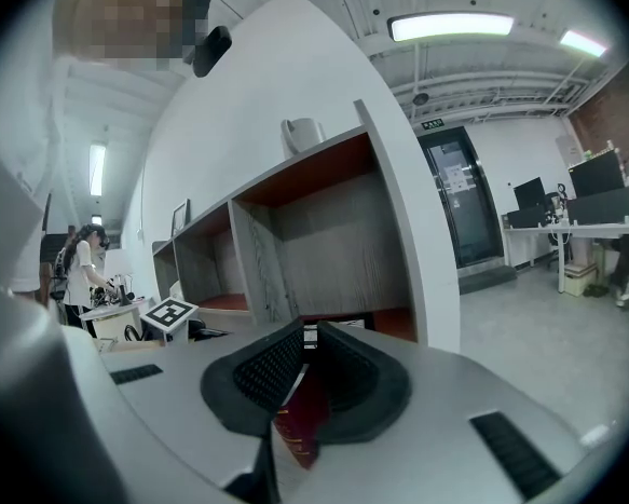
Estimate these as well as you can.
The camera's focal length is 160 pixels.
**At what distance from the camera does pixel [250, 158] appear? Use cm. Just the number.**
42.9

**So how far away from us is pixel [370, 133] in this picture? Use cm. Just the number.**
16.3

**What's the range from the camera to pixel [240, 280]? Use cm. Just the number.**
48.2

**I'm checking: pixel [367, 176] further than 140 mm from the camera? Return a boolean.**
true

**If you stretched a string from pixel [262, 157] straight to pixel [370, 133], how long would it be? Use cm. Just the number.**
35.1

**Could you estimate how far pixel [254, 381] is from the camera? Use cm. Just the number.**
6.5

